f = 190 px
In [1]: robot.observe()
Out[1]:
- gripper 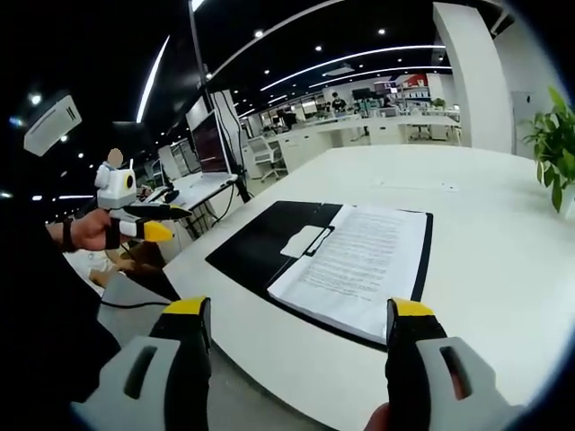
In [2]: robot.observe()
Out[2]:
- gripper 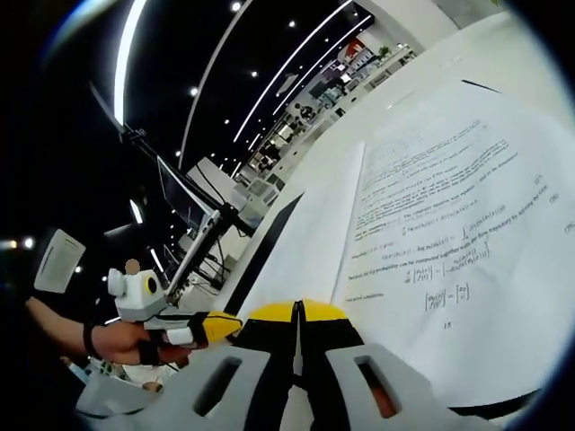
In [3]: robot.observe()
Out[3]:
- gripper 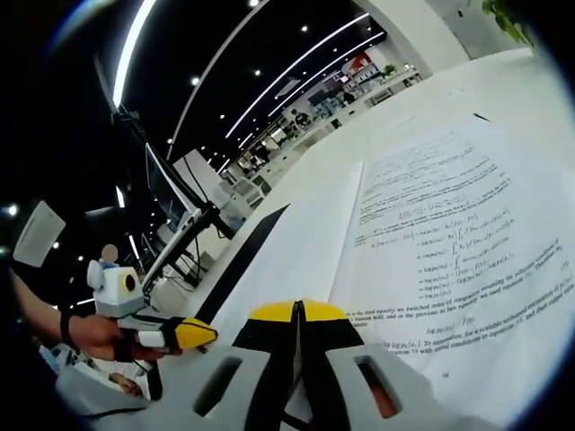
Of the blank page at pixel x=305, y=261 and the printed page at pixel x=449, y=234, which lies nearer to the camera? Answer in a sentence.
The closer one is the printed page.

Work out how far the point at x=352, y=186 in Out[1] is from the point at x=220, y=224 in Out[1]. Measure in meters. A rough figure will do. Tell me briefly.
~0.47 metres

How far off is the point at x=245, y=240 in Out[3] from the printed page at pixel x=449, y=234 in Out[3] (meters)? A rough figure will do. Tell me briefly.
Just about 0.42 metres.

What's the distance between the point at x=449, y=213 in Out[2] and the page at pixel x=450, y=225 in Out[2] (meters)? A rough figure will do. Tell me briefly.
Approximately 0.01 metres.

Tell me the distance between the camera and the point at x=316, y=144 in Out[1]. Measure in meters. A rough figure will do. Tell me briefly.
2.57 metres, roughly.

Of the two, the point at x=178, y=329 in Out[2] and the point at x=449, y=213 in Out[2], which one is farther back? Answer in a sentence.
My answer is the point at x=178, y=329 in Out[2].

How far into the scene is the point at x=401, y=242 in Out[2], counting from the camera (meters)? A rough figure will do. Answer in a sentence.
Its depth is about 0.10 metres.

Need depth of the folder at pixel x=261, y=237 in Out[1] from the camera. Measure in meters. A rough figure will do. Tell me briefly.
Approximately 0.49 metres.

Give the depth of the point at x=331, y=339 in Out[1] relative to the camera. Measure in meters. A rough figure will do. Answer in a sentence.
I'd estimate 0.21 metres.

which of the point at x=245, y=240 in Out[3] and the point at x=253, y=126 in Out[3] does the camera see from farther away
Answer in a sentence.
The point at x=253, y=126 in Out[3], it's more distant.

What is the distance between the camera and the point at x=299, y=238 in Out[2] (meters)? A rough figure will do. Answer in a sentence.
It's roughly 0.25 metres from the lens.

